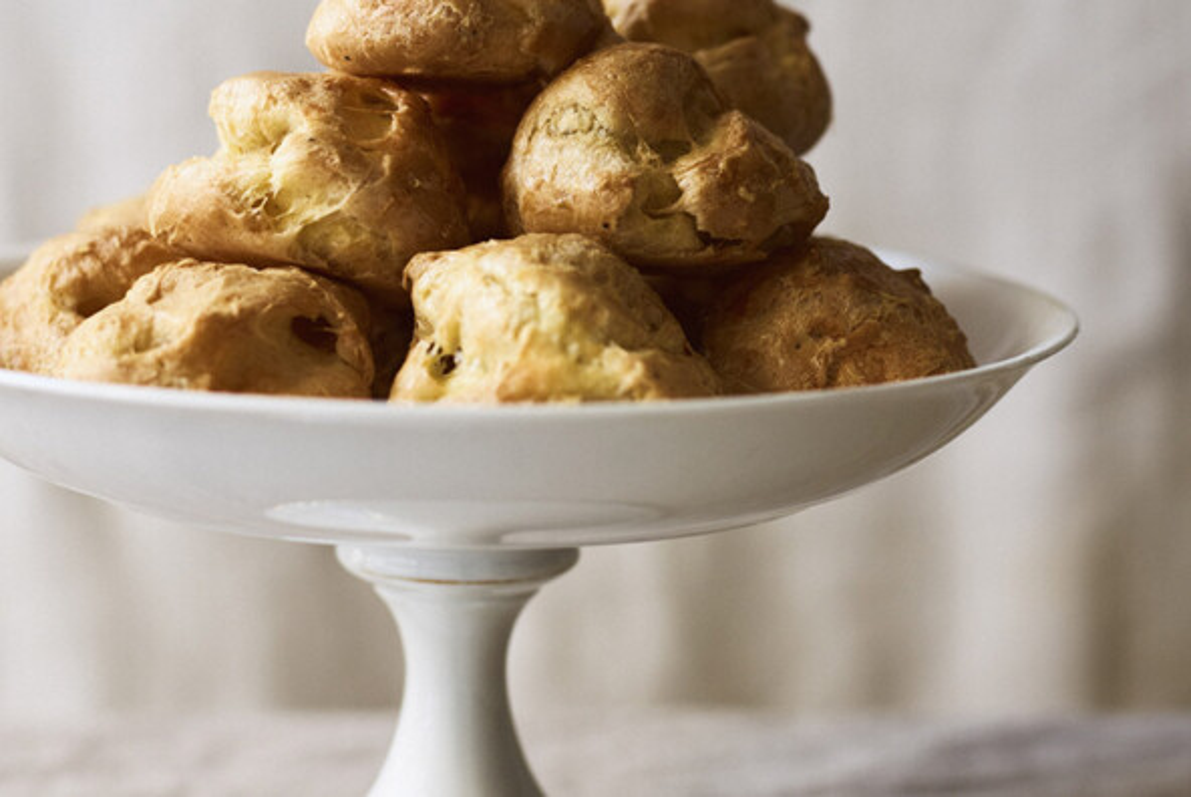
The cracked pastry top located at 314,182 from the golden brown pastry puff located at 656,166, distance? Answer in a sentence.
Answer: The actual distance between the cracked pastry top located at 314,182 and the golden brown pastry puff located at 656,166 is close to 6.8 cm.
How far off is the spot at pixel 338,316 from whoever took this picture? Answer in a sentence.
Answer: By my estimate, the spot at pixel 338,316 is 41.4 cm from the camera.
Using depth, how far is the spot at pixel 703,329 from the spot at pixel 630,162? Answer in a sentence.
Answer: Measured point to point, the spot at pixel 703,329 and the spot at pixel 630,162 are 4.1 cm apart.
distance the spot at pixel 795,97 and the spot at pixel 338,316
Answer in a sentence.
Answer: From the spot at pixel 795,97 to the spot at pixel 338,316 it is 14.8 cm.
